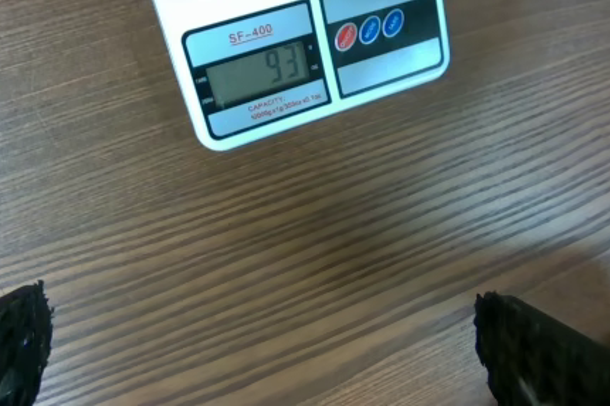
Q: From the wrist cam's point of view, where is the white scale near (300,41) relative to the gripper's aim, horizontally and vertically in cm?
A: 1.3 centimeters right / 1.9 centimeters up
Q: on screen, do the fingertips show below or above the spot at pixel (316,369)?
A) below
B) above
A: B
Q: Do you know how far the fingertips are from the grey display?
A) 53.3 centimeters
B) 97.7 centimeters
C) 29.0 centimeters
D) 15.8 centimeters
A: D
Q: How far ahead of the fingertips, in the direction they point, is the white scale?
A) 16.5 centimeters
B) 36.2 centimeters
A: A
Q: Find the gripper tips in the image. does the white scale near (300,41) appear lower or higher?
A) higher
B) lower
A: A
